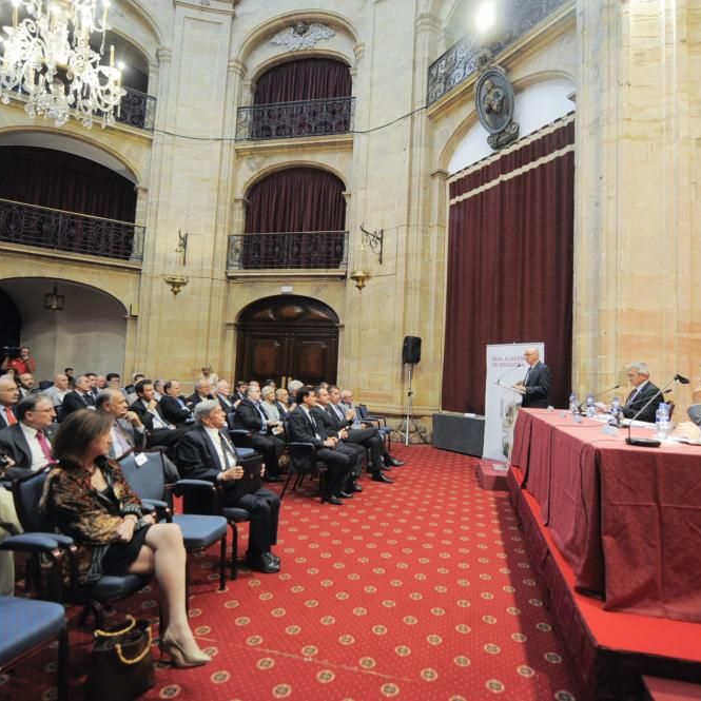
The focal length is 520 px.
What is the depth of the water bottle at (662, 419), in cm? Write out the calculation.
Endpoints: (661, 402), (664, 439)
True size ≈ 20.1 cm
Size in the image = √((664 - 661)² + (439 - 402)²) = 37 px
Depth = focal length × true size / size in the image = 520 × 20.1 / 37 = 282.5 cm
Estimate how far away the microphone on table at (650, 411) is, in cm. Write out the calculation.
Endpoints: (676, 374), (640, 445)
True size ≈ 35.7 cm
Size in the image = √((676 - 640)² + (445 - 374)²) = 80 px
Depth = focal length × true size / size in the image = 520 × 35.7 / 80 = 232.1 cm
